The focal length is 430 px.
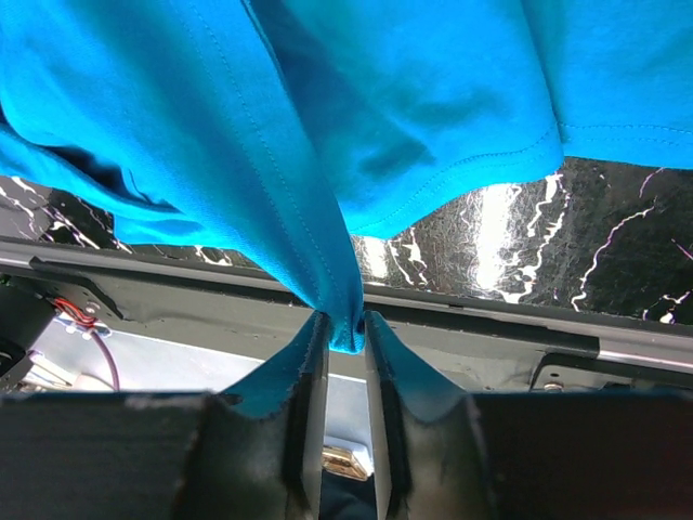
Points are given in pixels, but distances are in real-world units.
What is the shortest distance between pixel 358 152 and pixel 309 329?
9.3 centimetres

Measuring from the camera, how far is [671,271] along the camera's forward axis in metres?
0.211

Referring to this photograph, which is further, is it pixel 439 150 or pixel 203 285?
pixel 203 285

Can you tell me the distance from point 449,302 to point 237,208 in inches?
7.45

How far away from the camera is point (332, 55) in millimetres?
157

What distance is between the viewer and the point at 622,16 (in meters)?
0.125

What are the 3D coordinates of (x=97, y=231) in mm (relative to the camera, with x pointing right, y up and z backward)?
(-201, 27, -334)

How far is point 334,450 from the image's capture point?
0.627 metres

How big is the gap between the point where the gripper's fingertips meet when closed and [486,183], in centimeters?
8.5

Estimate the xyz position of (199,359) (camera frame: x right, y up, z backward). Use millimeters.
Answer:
(-182, -114, -510)

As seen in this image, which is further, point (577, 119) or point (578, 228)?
point (578, 228)

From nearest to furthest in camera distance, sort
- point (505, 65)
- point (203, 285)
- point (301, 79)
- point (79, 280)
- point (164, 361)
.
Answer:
1. point (505, 65)
2. point (301, 79)
3. point (203, 285)
4. point (79, 280)
5. point (164, 361)

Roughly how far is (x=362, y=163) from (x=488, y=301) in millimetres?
142

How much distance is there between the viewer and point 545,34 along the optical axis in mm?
134

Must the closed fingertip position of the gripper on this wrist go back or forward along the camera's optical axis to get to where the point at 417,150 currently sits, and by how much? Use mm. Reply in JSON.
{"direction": "forward", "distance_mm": 28}

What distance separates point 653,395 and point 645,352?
0.978 ft

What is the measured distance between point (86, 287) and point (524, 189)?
0.408 metres

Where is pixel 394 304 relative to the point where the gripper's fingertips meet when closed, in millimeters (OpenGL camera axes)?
(34, -10, -161)

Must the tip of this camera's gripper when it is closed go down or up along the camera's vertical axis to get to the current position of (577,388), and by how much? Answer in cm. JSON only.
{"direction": "down", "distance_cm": 7.0}

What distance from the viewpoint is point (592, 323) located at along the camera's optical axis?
0.272 m

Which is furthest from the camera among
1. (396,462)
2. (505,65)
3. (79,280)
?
(79,280)

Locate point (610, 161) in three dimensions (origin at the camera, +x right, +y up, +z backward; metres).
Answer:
(0.107, 0.042, -0.174)

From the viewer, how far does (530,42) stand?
13.5 centimetres

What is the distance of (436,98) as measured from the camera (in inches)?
6.22

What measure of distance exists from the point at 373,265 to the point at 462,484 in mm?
242

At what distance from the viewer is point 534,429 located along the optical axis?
0.107ft

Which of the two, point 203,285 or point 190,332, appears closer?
point 203,285
